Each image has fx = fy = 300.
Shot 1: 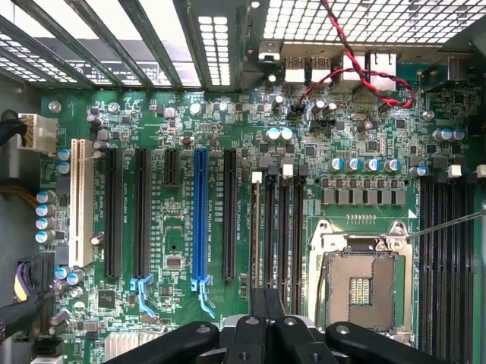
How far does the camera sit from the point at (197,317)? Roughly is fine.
21 cm
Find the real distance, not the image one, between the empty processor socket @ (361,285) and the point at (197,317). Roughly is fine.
12 cm
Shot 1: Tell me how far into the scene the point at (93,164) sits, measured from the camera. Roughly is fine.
21 cm
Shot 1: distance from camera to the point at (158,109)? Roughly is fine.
21 cm
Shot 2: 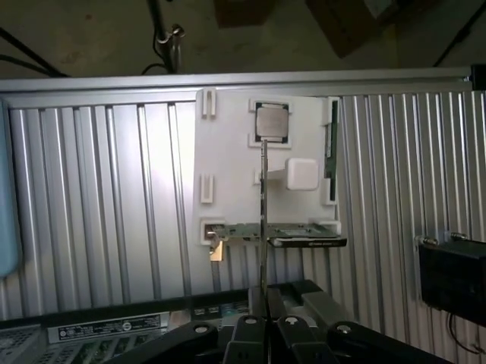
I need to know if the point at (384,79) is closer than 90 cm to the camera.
yep
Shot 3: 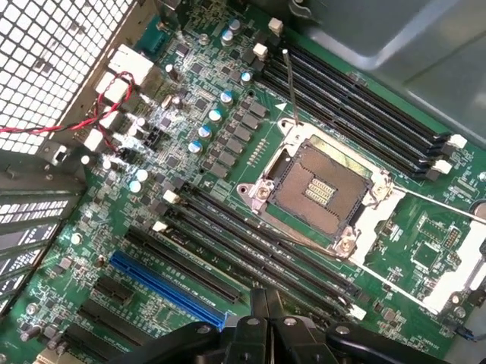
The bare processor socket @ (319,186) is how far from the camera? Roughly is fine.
22 cm
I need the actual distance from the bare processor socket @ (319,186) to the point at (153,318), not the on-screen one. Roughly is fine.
15 cm
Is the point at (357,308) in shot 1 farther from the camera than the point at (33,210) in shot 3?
yep
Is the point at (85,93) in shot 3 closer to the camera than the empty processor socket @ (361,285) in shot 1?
yep
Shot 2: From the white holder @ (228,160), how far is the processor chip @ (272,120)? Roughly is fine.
8 cm
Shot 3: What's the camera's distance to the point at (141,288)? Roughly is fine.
21 cm
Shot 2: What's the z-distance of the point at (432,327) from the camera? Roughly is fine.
45 cm
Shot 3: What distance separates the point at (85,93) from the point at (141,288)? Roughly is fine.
14 cm
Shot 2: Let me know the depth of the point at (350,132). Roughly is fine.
43 cm
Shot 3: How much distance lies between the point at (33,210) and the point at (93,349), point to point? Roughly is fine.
11 cm
